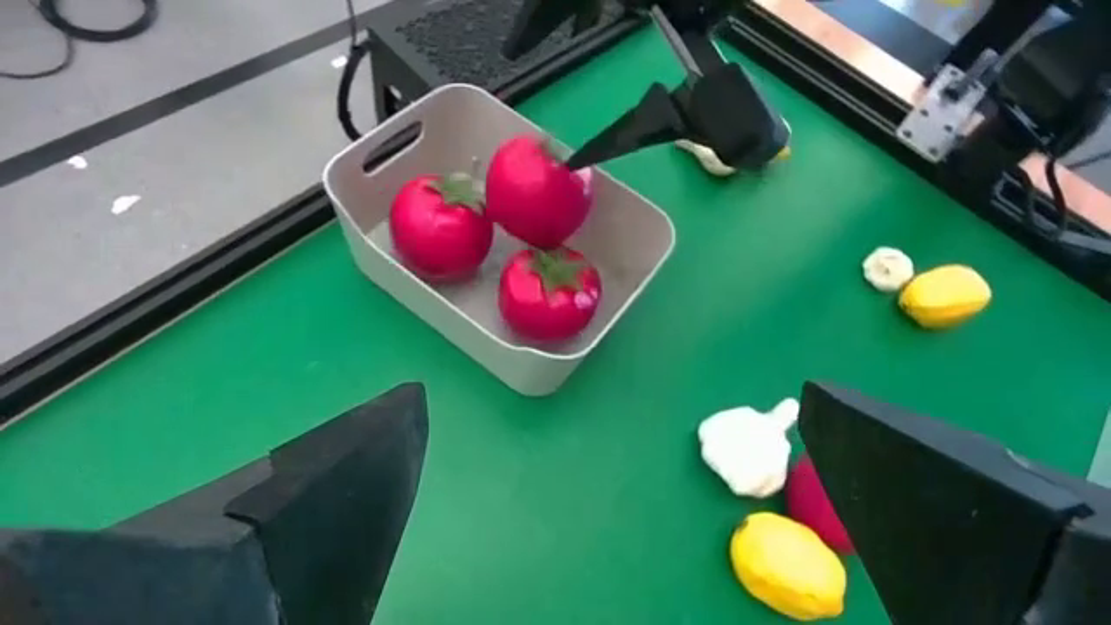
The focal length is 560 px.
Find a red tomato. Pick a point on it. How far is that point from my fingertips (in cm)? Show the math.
Where the fingertips would meet: at (612, 416), depth ≈ 11.0 cm
Red tomato: at (549, 294), depth ≈ 34.8 cm
Forward = object depth - fingertip depth = 34.8 - 11.0 = 23.8 cm
Right of the fingertips ≈ -1.7 cm
Down from the fingertips ≈ -3.4 cm
Distance = √(forward² + right² + down²) = √(23.8² + (-1.7)² + (-3.4)²) = 24.1 cm
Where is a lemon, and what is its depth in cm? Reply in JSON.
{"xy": [788, 570], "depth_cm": 31.4}
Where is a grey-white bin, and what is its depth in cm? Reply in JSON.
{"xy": [622, 236], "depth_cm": 40.4}
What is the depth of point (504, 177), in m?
0.337
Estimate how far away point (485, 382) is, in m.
0.377
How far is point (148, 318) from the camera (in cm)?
34.1
